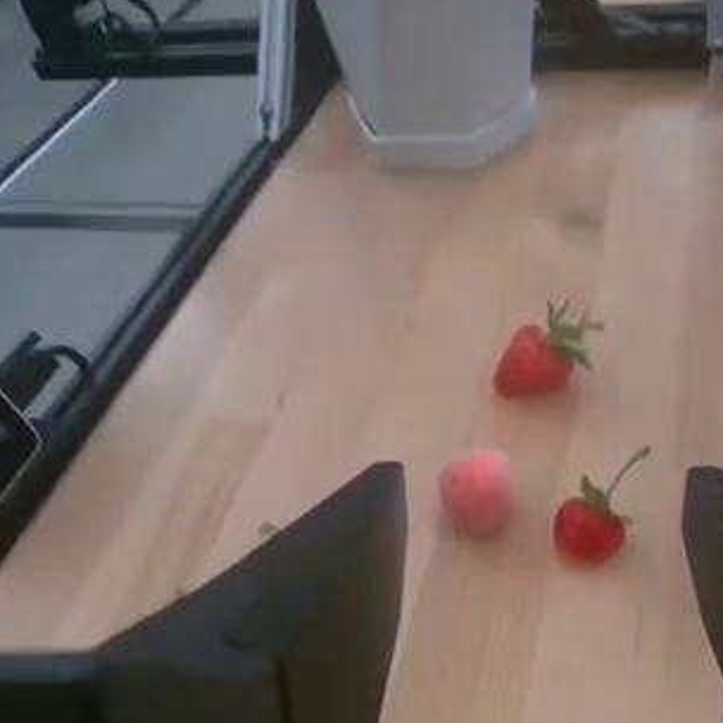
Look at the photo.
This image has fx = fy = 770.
Going from the bottom of the image toward the top, which do you get to later: the pink fruit located at x=474, y=479 or the small red strawberry located at x=543, y=350?
The small red strawberry
If rows were numbered upward starting from the bottom edge, which of the pink fruit located at x=474, y=479 or the small red strawberry located at x=543, y=350 would be in a lower-numbered row?
The pink fruit
If an object sitting exactly at the photo's centre swapped places with the pink fruit located at x=474, y=479, which way would the pink fruit located at x=474, y=479 move, right or left?
Left
If this photo were flipped top-to-bottom, on which side would the pink fruit located at x=474, y=479 appear, right or left?
Right
